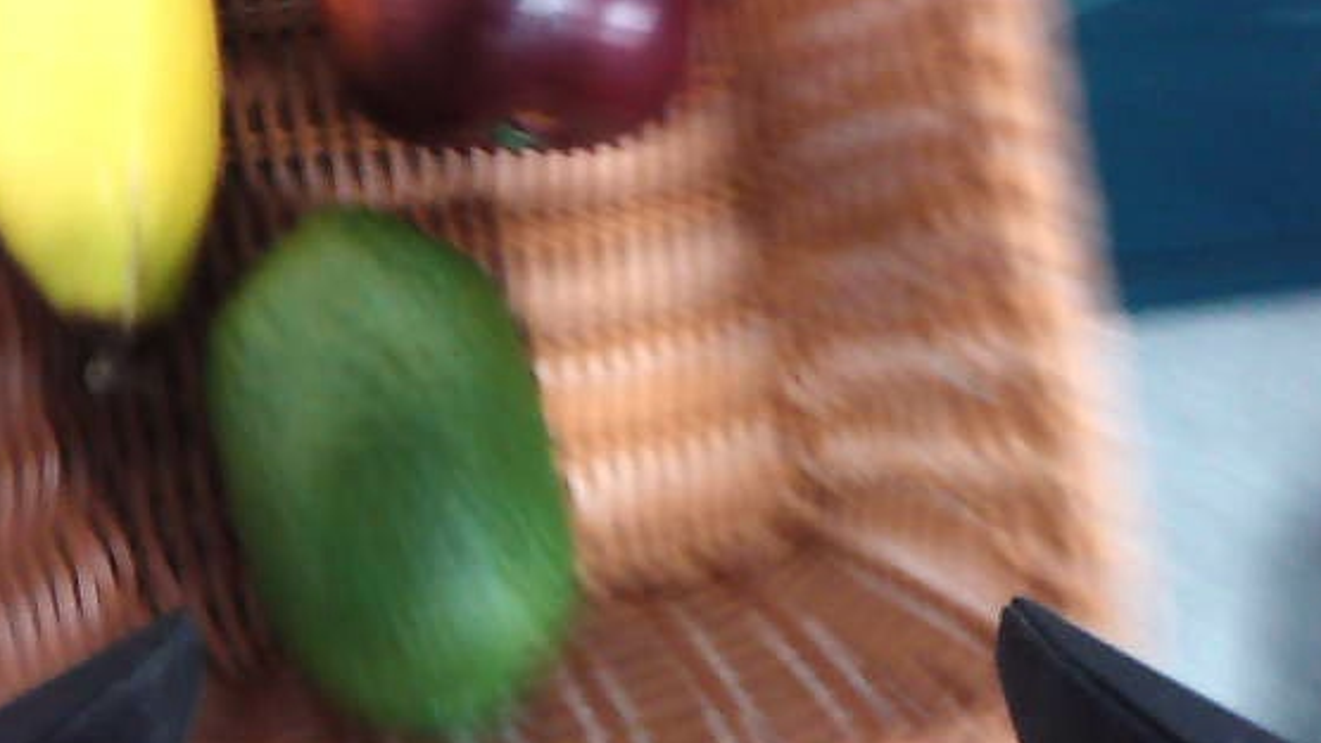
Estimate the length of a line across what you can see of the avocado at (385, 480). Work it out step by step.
Physical size: about 5.0 cm
Edges: (233, 524), (546, 435)
Apparent size = sqrt((546 - 233)^2 + (524 - 435)^2) = 325 px
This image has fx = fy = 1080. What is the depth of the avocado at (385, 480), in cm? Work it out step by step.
Depth = focal length * physical size / apparent size = 1080 * 5.0 / 325 = 16.6 cm
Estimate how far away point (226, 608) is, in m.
0.198
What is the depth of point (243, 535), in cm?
16.8
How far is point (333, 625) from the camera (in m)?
0.161
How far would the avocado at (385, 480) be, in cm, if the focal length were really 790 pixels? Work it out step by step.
Depth = focal length * physical size / apparent size = 790 * 5.0 / 325 = 12.2 cm
